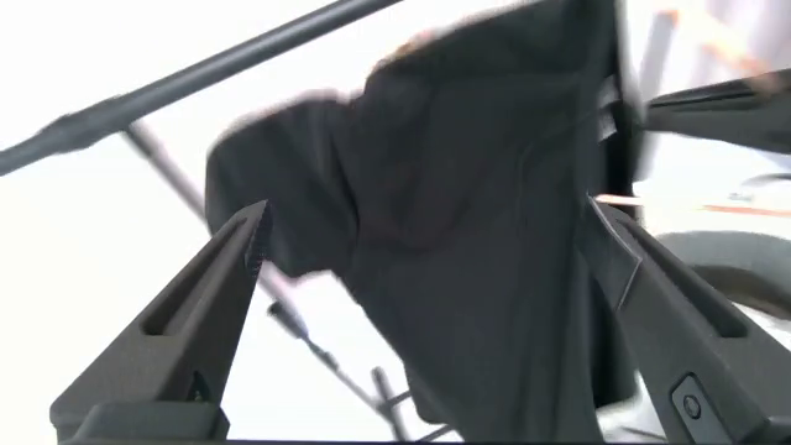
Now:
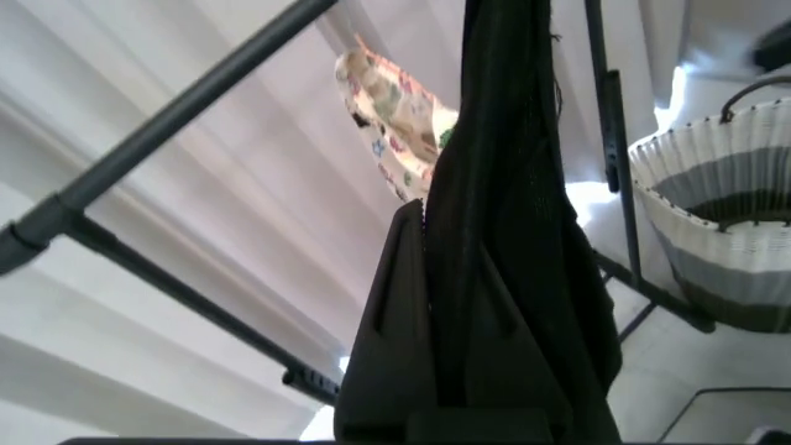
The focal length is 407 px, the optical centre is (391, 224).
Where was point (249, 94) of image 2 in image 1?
hidden
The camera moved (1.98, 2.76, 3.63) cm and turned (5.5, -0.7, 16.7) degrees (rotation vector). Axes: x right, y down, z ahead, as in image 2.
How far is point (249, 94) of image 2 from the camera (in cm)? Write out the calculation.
Match in image 1: hidden, so can't triangulate
Depth by eye ≈ 81.3 cm
